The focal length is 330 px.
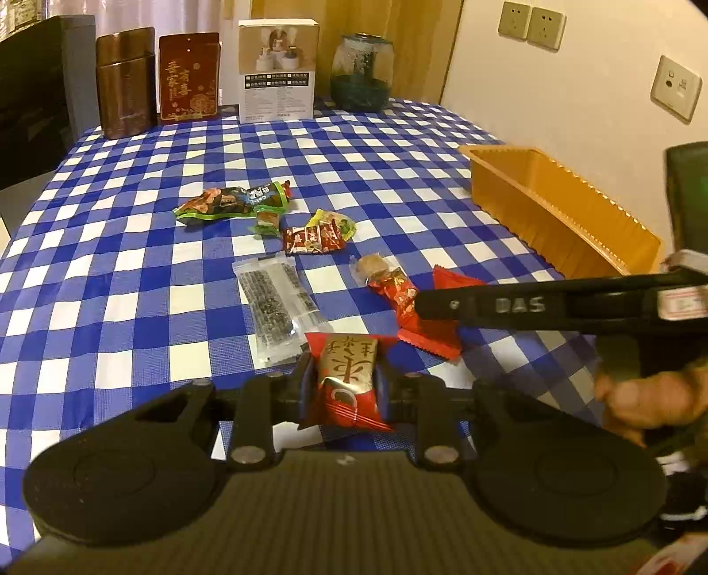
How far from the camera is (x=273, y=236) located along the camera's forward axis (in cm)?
28.8

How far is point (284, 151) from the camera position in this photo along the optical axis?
42.3 centimetres

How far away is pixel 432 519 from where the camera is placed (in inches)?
1.67

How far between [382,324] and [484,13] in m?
0.770

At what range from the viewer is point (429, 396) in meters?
0.087

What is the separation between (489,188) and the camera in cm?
34.0

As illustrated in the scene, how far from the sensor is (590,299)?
9.6cm

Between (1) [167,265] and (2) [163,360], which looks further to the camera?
(1) [167,265]

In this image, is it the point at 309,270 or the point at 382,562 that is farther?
the point at 309,270

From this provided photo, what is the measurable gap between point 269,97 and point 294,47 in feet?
0.320

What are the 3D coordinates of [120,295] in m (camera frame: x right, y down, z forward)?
(-0.172, 0.012, 0.211)

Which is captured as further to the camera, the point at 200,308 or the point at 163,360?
the point at 200,308

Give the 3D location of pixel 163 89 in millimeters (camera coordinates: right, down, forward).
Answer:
(-304, -320, 426)

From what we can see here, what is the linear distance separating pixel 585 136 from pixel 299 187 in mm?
511

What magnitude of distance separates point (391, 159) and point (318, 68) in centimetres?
33.3

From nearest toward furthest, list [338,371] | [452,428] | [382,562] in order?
[382,562], [452,428], [338,371]

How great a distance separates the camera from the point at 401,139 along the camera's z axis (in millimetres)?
509

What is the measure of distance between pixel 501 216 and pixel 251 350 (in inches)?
12.00

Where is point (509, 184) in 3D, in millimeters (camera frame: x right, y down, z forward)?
(169, -97, 298)

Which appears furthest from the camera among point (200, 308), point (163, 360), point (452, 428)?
point (200, 308)

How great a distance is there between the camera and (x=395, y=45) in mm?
610

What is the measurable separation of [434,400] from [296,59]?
545mm

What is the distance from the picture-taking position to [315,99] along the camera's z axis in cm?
62.6
